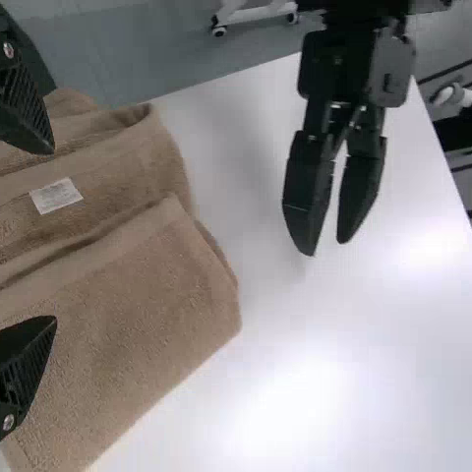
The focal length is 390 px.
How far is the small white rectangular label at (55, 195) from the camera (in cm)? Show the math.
True size ≈ 2.9 cm
Edges: (34, 204), (75, 188)
Size in the image = √((75 − 34)² + (204 − 188)²) = 44 px
Distance = focal length × true size ÷ size in the image = 390 × 2.9 ÷ 44 = 25.7 cm
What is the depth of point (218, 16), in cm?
133.5
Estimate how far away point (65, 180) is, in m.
0.27
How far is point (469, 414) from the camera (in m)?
0.52
